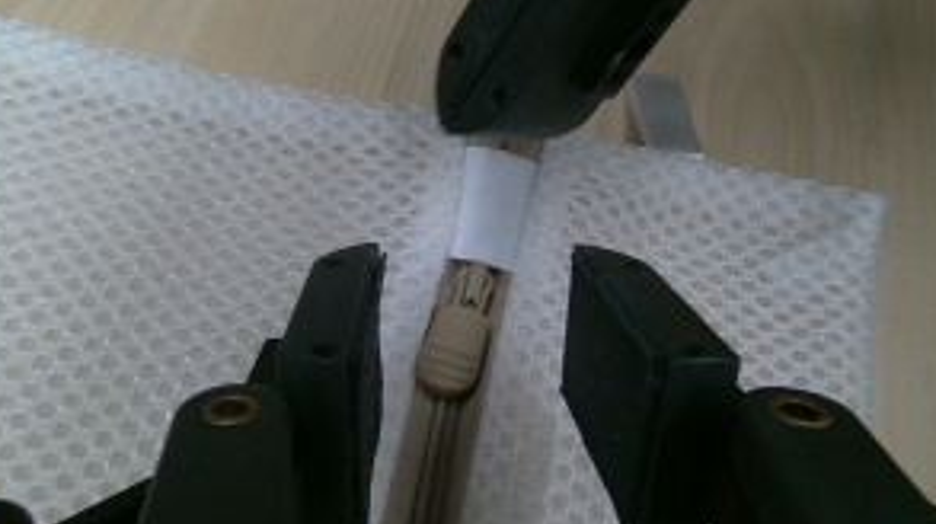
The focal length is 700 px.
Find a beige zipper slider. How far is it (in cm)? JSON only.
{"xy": [455, 349], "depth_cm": 13.1}
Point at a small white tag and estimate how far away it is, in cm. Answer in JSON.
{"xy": [499, 174], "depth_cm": 14.6}
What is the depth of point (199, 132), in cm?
14.5
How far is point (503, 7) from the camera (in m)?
0.103
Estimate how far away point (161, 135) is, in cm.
14.4
